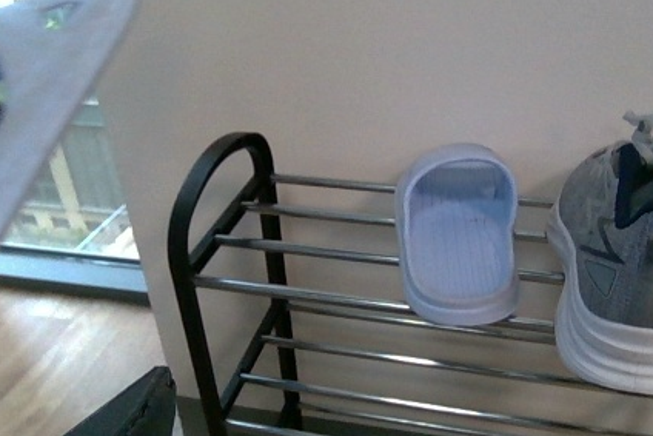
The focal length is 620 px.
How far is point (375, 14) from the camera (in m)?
0.50
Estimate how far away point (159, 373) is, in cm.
9.7
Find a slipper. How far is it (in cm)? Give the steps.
Location: (456, 196)
Edges: (399, 234), (512, 234)
Size in pixels = 512 - 399 = 113 px
Physical size ≈ 8.6 cm
Distance from the camera = focal length · physical size / size in pixels = 620 · 8.6 / 113 = 47.2 cm
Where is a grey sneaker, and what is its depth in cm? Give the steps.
Location: (627, 219)
Edges: (625, 142), (631, 390)
Size in pixels = √((631 - 625)² + (390 - 142)²) = 248 px
Physical size ≈ 14.0 cm
Distance from the camera = focal length · physical size / size in pixels = 620 · 14.0 / 248 = 35.0 cm
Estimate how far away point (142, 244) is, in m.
0.65
